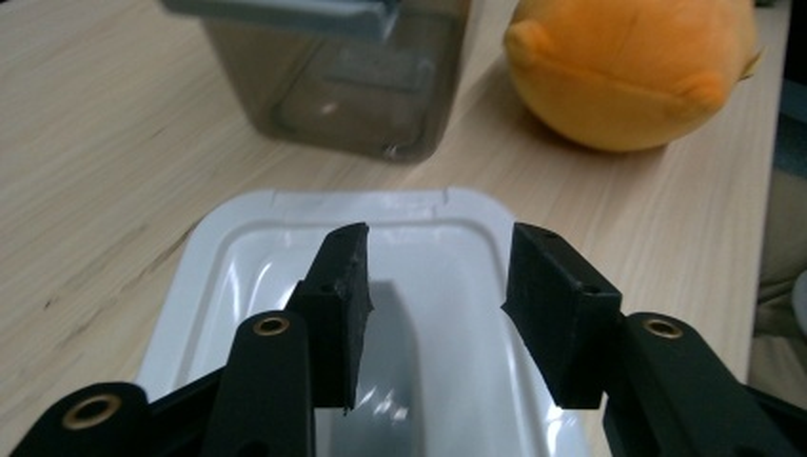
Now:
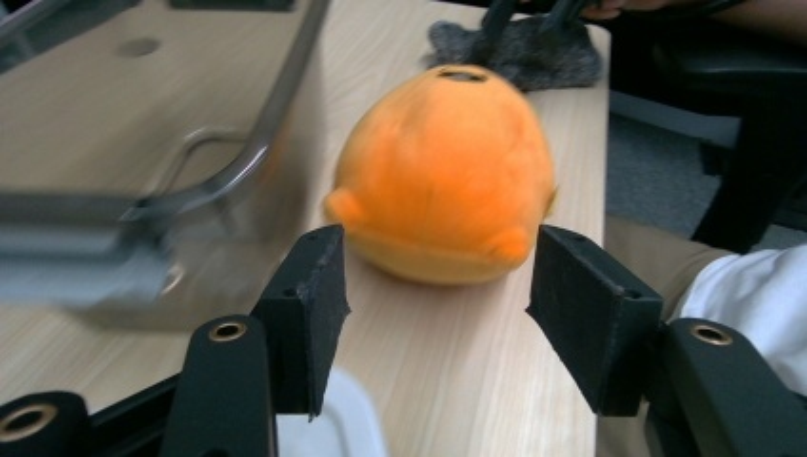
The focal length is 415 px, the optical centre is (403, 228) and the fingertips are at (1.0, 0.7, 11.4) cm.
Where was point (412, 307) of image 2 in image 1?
[561, 166]
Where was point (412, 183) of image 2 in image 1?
[615, 8]
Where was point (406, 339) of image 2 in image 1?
[554, 193]
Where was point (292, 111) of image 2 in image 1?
out of view
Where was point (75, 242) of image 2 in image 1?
out of view
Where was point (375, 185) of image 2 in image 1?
[570, 13]
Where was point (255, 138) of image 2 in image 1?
out of view
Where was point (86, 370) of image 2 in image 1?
[252, 168]
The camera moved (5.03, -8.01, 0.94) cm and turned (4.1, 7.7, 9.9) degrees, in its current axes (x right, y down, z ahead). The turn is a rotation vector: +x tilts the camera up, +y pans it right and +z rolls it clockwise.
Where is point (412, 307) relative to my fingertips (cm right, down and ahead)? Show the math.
Match in image 1: (561, 166)
Lens distortion: small
With the camera's turn undone = (561, 166) rotated by (-4.1, -7.7, -9.9) degrees = (489, 178)
Shift in y = 178 - 307 = -129 px
Pixels from centre = 178 - 228 = -50 px
Depth = (focal length * move down - pixels from centre * move ahead) / shift = (415 * (-8.01) - (-50) * 0.94) / (-129) = (-3324.15 - (-47)) / (-129) = -3277.15 / (-129) = 25.4 cm
Right of the camera = (x - centre x) * depth / focal length = (412 - 403) * 25.4 / 415 = 0.6 cm
Down from the camera = (y - centre y) * depth / focal length = (307 - 228) * 25.4 / 415 = 4.8 cm
Offset = (right, down, depth) - fingertips = (0.6, 4.8, 25.4) - (1.0, 0.7, 11.4) = (-0.4, 4.1, 14.0) cm
Between the fingers? no
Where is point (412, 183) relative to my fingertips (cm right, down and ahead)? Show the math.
Match in image 1: (615, 8)
Lens distortion: small
With the camera's turn undone = (615, 8) rotated by (-4.1, -7.7, -9.9) degrees = (509, 29)
Shift in y = 29 - 183 = -154 px
Pixels from centre = 29 - 228 = -199 px
Depth = (focal length * move down - pixels from centre * move ahead) / shift = (415 * (-8.01) - (-199) * 0.94) / (-154) = (-3324.15 - (-187.06)) / (-154) = -3137.09 / (-154) = 20.4 cm
Right of the camera = (x - centre x) * depth / focal length = (412 - 403) * 20.4 / 415 = 0.4 cm
Down from the camera = (y - centre y) * depth / focal length = (183 - 228) * 20.4 / 415 = -2.2 cm
Offset = (right, down, depth) - fingertips = (0.4, -2.2, 20.4) - (1.0, 0.7, 11.4) = (-0.6, -2.9, 9.0) cm
Between the fingers? no
